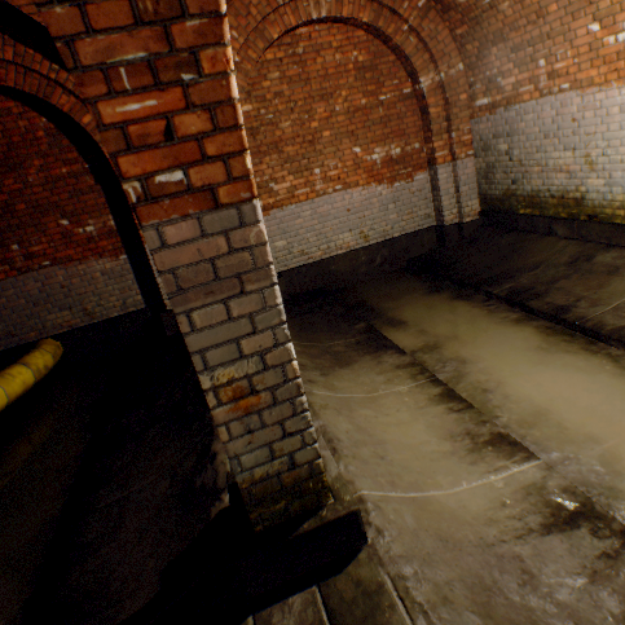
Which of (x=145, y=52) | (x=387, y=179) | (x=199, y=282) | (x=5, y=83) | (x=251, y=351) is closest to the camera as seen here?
(x=145, y=52)

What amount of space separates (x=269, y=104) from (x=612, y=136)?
15.1 ft

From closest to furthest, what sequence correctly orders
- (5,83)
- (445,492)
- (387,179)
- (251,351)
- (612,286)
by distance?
(251,351) → (445,492) → (612,286) → (5,83) → (387,179)

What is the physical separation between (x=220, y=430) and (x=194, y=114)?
133cm

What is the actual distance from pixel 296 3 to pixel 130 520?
21.5 feet

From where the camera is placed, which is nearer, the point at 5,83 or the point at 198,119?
the point at 198,119

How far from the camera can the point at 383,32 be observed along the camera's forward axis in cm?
610

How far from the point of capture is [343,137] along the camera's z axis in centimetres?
672

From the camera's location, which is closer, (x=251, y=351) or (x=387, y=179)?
(x=251, y=351)

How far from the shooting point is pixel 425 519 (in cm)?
247

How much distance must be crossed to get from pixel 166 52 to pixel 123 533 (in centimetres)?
313

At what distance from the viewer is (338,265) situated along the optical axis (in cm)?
729

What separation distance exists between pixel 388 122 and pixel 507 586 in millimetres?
6594

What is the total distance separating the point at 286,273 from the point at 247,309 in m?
5.34

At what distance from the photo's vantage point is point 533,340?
4.45m

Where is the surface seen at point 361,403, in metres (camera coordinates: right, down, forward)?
(0.43, 0.77, 3.71)

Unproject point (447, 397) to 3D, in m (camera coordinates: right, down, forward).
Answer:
(1.17, 0.73, 3.71)

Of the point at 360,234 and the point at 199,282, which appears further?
the point at 360,234

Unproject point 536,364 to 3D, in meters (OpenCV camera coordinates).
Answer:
(2.16, 0.48, 4.08)

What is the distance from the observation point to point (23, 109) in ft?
18.5

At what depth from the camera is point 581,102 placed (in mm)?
4910

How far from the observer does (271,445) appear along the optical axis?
6.62 ft

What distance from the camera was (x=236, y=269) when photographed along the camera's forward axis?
1.70 m
